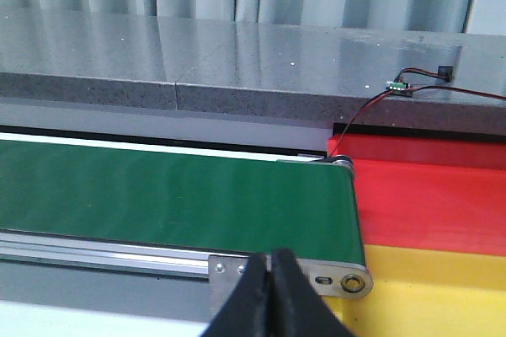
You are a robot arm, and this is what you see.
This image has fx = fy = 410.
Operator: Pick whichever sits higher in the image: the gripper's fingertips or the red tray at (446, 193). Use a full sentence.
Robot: The red tray at (446, 193) is higher in the image.
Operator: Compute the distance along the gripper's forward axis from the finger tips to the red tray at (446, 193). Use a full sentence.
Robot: Counting only the direction the gripper points, the red tray at (446, 193) is ahead of the jaw tips by 36.8 centimetres.
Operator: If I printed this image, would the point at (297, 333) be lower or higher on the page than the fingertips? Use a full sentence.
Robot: The point at (297, 333) is lower in the image.
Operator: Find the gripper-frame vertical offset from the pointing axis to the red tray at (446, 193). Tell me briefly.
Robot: Go 13.2 centimetres down.
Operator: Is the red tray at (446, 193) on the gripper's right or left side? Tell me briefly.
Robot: The red tray at (446, 193) lies to the gripper's right.
